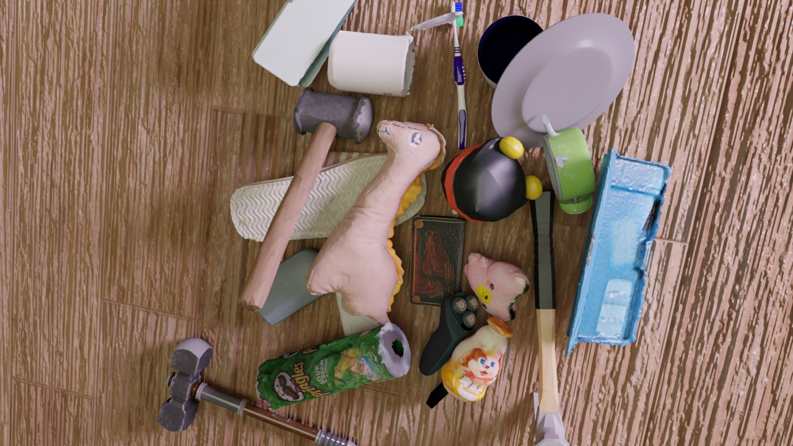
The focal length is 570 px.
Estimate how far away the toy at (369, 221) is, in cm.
73.5
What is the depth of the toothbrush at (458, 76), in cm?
73.4
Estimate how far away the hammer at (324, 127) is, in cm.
67.9
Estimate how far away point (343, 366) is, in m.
0.739
